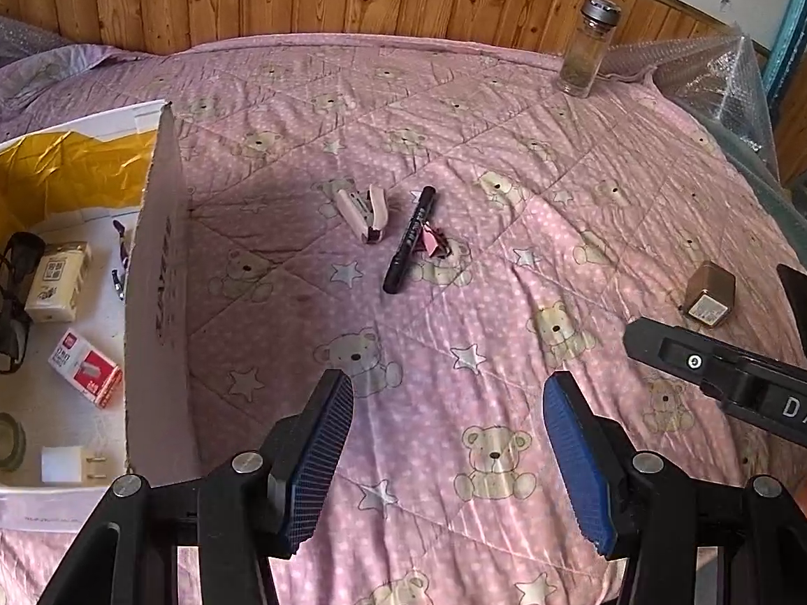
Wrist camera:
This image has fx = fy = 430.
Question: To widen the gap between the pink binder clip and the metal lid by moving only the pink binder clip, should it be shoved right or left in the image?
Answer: Left

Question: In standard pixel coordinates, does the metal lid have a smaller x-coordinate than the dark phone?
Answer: Yes

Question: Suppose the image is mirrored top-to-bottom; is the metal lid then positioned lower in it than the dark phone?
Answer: Yes

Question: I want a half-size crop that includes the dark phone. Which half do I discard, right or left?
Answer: Left

